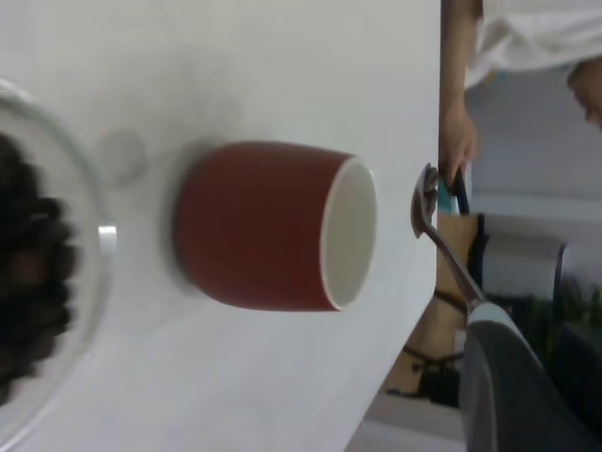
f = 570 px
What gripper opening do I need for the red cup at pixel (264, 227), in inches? 4 in
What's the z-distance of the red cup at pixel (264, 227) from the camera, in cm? 27 cm
